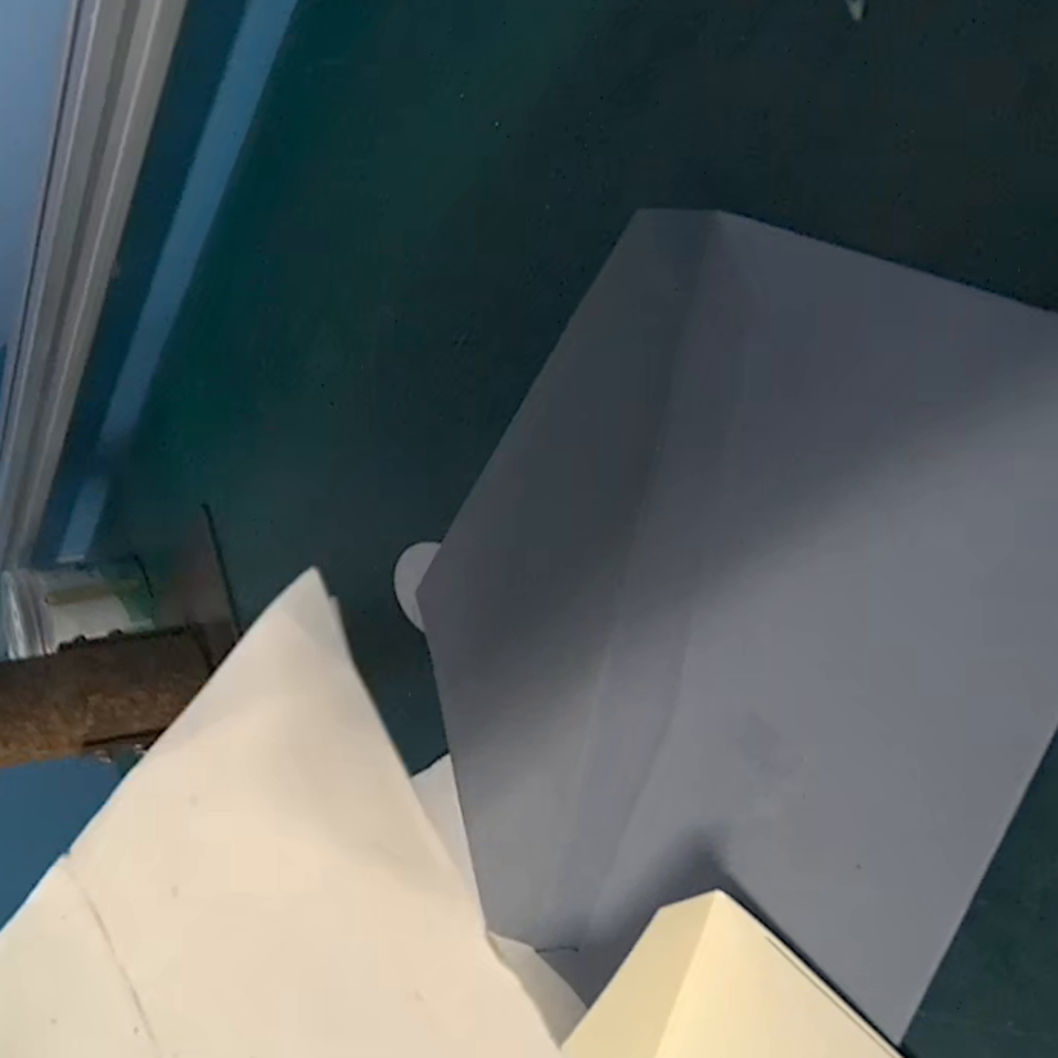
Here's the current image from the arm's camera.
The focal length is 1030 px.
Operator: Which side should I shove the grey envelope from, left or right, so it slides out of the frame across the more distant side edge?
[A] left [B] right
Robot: B
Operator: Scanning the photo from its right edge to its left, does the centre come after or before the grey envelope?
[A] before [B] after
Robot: B
